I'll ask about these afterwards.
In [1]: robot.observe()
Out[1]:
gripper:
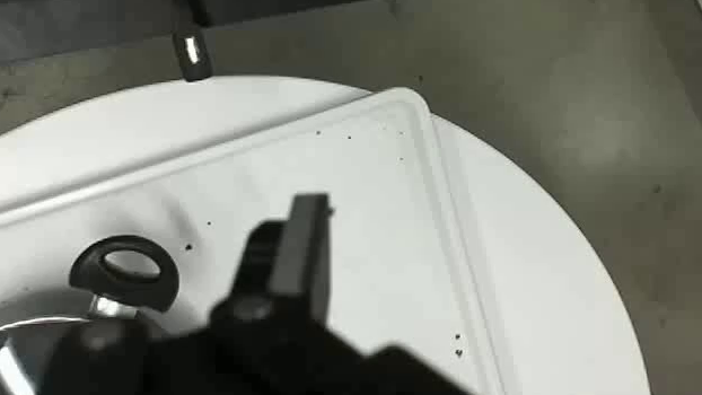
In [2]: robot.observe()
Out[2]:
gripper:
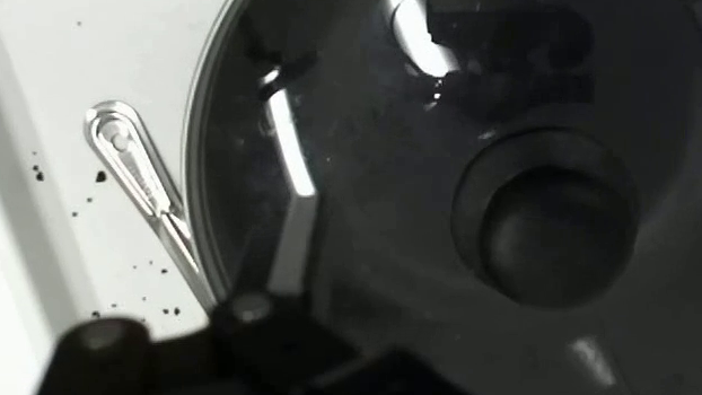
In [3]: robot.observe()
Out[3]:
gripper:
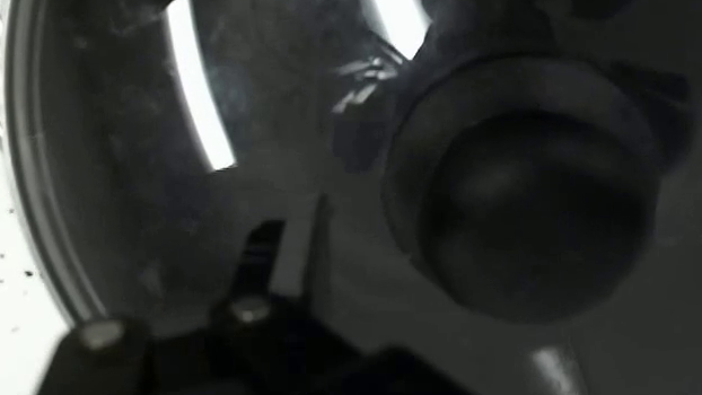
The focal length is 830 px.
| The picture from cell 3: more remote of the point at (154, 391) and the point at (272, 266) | point at (272, 266) |
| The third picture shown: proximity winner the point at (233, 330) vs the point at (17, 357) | point at (233, 330) |
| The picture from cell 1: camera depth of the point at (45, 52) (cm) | 65.5 |
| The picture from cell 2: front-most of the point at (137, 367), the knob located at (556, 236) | point at (137, 367) |
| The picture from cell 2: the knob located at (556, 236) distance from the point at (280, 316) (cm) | 11.9 |
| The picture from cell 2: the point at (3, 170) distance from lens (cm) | 44.4 |
